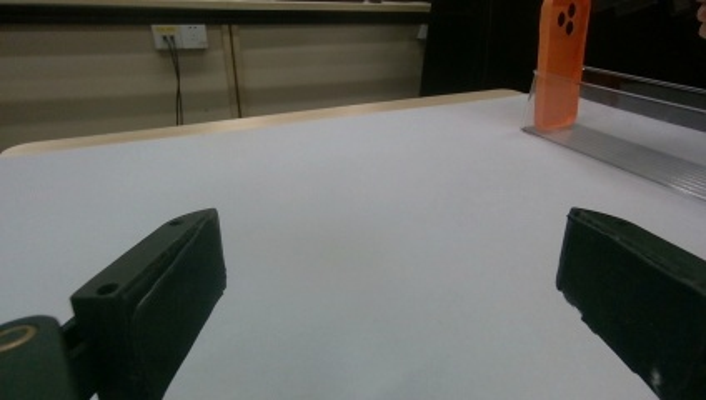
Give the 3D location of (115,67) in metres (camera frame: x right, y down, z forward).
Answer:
(-0.790, -0.441, 1.190)

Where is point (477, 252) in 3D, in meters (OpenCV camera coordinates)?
(0.084, 0.035, 0.246)

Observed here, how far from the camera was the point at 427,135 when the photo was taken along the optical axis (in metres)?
0.423

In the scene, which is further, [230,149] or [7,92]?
[7,92]

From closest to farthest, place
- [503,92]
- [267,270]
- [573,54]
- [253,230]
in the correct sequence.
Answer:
1. [267,270]
2. [253,230]
3. [573,54]
4. [503,92]

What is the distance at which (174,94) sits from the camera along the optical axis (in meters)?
1.318

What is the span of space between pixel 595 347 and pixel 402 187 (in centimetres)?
18.0

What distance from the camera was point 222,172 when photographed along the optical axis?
32.7cm

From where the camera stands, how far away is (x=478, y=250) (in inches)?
9.78

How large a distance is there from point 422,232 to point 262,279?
0.383ft

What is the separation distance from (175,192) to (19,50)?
120.5 centimetres

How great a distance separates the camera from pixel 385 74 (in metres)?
1.769

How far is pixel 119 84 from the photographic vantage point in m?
1.216

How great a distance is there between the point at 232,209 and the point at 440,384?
0.628 feet

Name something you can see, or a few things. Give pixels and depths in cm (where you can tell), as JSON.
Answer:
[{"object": "clear rack", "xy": [633, 154]}, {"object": "case", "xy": [560, 64], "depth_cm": 42.7}]

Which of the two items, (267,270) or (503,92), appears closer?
(267,270)

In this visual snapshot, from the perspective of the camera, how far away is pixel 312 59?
154.9 cm

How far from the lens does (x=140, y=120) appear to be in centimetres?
129.8
